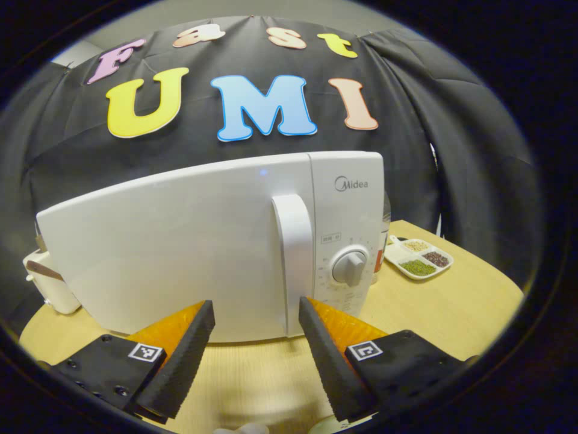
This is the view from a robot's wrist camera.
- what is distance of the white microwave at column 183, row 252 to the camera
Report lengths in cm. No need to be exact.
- Its depth is about 14 centimeters.
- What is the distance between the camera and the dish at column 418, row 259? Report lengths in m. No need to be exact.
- Estimated at 0.37 meters.
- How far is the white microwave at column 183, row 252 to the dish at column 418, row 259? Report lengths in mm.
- approx 462 millimeters
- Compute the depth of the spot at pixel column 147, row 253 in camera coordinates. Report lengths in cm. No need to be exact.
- I'd estimate 13 centimeters.
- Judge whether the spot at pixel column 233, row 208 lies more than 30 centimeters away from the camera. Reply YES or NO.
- NO.
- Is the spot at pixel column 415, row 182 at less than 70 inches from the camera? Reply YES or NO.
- YES.
